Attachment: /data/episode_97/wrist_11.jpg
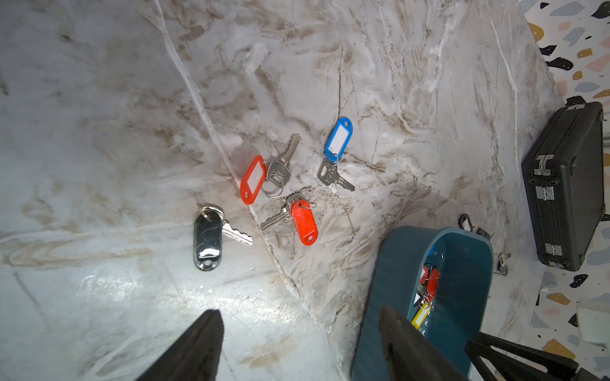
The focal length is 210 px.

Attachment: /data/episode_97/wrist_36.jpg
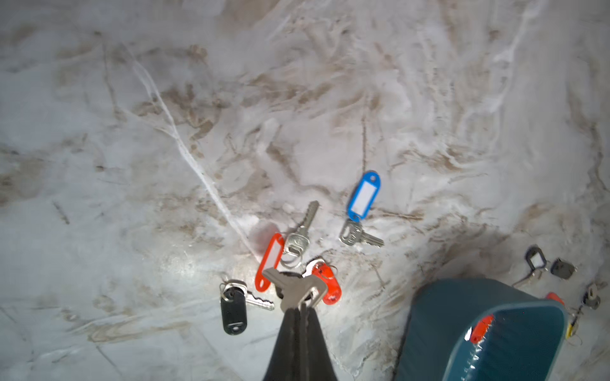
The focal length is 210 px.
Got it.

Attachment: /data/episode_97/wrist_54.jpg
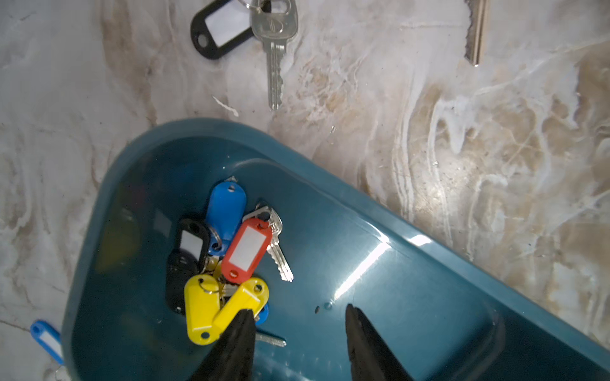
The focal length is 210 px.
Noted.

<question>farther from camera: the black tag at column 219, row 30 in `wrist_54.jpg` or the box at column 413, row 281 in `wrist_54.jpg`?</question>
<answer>the box</answer>
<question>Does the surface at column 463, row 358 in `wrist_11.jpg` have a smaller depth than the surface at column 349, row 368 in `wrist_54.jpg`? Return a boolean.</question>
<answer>false</answer>
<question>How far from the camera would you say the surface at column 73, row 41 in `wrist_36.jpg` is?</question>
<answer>13.7 centimeters</answer>
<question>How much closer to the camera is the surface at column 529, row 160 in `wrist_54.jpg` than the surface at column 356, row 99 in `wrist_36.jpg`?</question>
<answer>6.9 centimeters</answer>
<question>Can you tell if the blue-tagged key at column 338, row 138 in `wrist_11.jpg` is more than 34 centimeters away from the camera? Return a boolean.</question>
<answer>false</answer>
